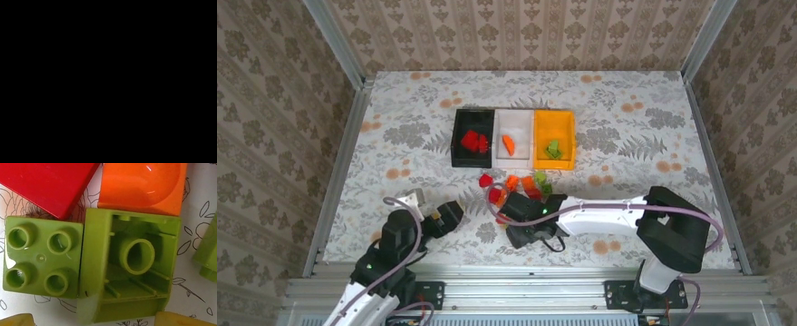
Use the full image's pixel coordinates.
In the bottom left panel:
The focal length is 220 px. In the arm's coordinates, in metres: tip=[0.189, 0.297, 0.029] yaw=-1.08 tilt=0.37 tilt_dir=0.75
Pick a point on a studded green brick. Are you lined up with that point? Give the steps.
Studded green brick: at (44, 257)
Spot straight below the gripper: (94, 322)
Error right in the picture: about -0.020 m
Error up in the picture: about 0.029 m
Picture right, in the arm's axes = (cos(yaw), sin(yaw)) = (cos(-1.08), sin(-1.08)) = (0.471, -0.882)
Picture up, in the arm's axes = (-sin(yaw), cos(yaw)) = (0.882, 0.471)
Move = error right * picture right + error up * picture up = -0.020 * (0.471, -0.882) + 0.029 * (0.882, 0.471) = (0.016, 0.031) m
New position = tip + move = (0.189, 0.297) + (0.016, 0.031) = (0.205, 0.328) m
Distance to move = sqrt(0.016^2 + 0.031^2) = 0.035 m
Lined up (within 0.02 m)? 0.035 >= 0.02, so no
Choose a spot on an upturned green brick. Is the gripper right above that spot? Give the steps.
Upturned green brick: at (127, 266)
Spot straight below the gripper: (94, 322)
Error right in the picture: about 0.014 m
Error up in the picture: about 0.026 m
Picture right, in the arm's axes = (cos(yaw), sin(yaw)) = (cos(-1.08), sin(-1.08)) = (0.471, -0.882)
Picture up, in the arm's axes = (-sin(yaw), cos(yaw)) = (0.882, 0.471)
Move = error right * picture right + error up * picture up = 0.014 * (0.471, -0.882) + 0.026 * (0.882, 0.471) = (0.030, 0.000) m
New position = tip + move = (0.189, 0.297) + (0.030, 0.000) = (0.219, 0.297) m
Distance to move = sqrt(0.030^2 + 0.000^2) = 0.030 m
Lined up (within 0.02 m)? 0.030 >= 0.02, so no
